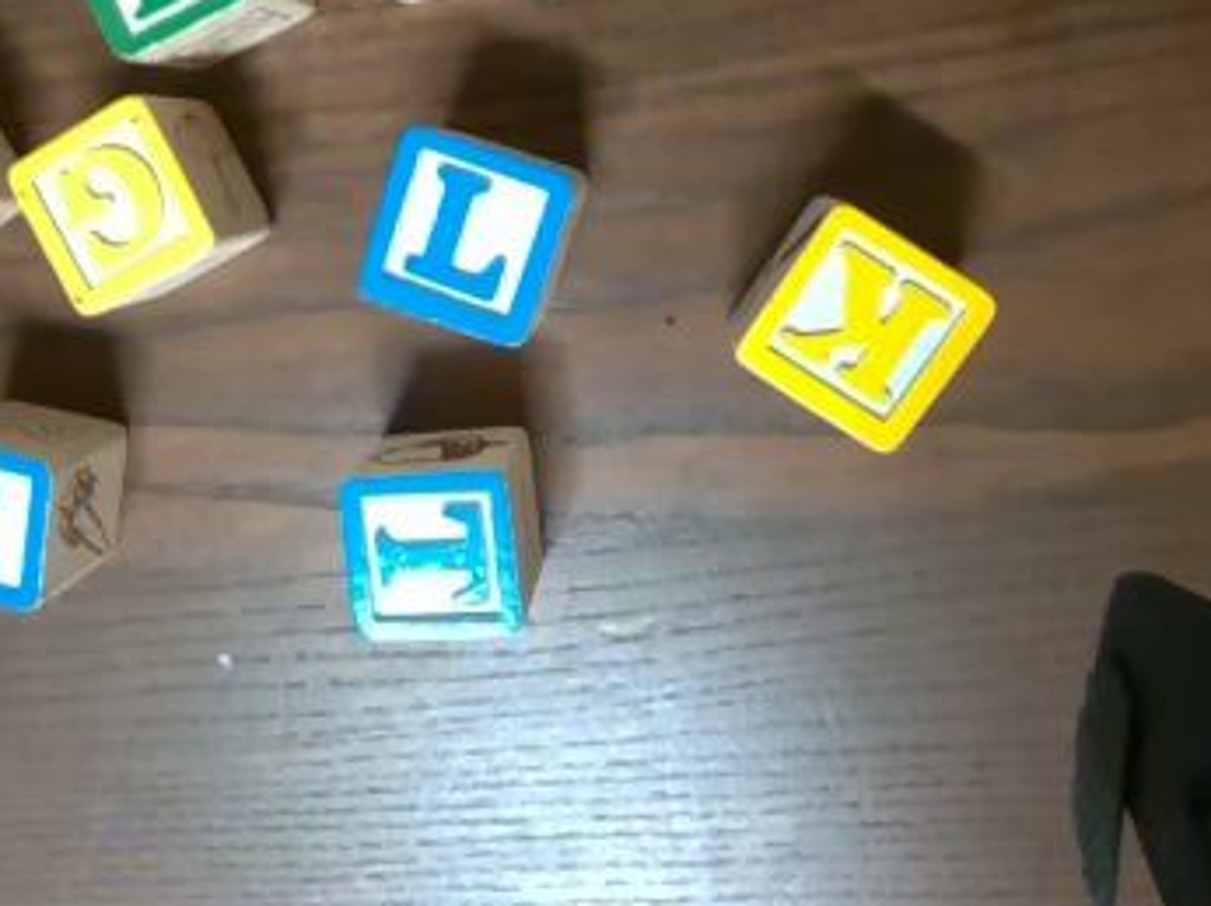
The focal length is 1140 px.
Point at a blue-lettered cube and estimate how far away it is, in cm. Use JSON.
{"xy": [481, 201], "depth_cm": 18.7}
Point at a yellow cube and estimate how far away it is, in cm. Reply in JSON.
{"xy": [862, 320], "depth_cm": 17.9}
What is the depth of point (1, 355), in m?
0.239
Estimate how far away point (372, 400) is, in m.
0.226
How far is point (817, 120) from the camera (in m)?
0.206
